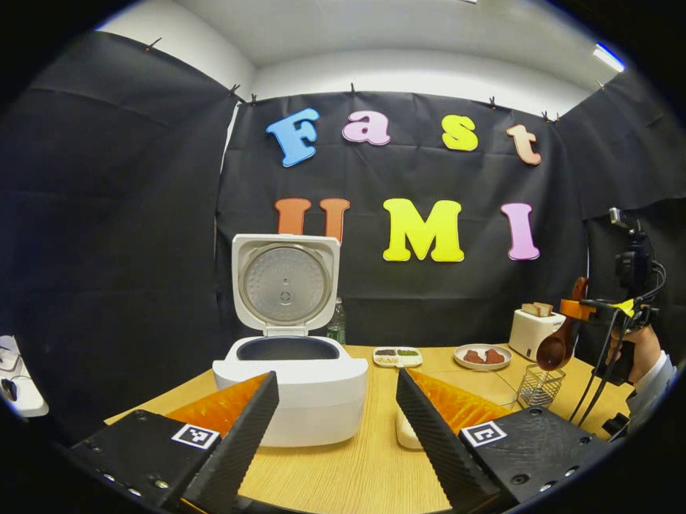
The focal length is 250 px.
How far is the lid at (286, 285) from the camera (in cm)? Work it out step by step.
Physical size: about 22.2 cm
Edges: (233, 285), (336, 285)
Size in the image = 336 - 233 = 103 px
Depth = focal length * physical size / size in the image = 250 * 22.2 / 103 = 53.9 cm
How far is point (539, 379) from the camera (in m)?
0.376
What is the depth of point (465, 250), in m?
1.016
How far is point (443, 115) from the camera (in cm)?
106.4
